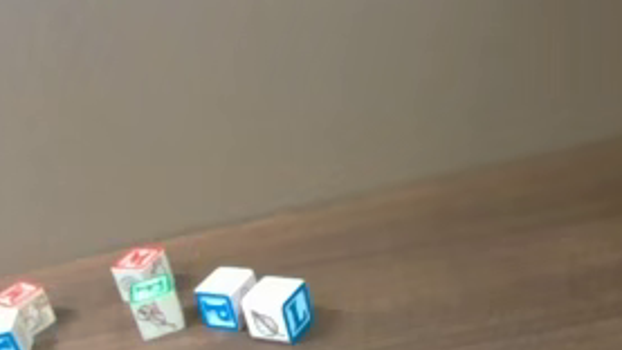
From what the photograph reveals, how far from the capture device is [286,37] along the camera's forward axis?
1.921ft

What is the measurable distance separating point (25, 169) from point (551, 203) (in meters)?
0.427

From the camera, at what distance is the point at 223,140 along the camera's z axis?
61.5 cm

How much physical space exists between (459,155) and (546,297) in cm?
21.5

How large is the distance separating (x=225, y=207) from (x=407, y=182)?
0.160m

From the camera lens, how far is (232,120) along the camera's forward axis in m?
0.610

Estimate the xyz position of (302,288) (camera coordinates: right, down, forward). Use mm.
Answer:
(-5, 72, 457)

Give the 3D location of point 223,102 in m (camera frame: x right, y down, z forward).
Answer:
(-0.071, -0.059, 0.603)

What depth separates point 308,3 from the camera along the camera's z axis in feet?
1.892

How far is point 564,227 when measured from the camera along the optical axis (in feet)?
1.670

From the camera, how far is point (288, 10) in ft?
1.894

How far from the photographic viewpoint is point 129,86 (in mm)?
594

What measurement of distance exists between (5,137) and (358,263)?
0.309m

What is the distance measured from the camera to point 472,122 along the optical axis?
620 millimetres

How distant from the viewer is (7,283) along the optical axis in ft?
2.086

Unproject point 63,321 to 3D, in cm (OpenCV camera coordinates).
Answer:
(-18.3, 11.0, 54.5)
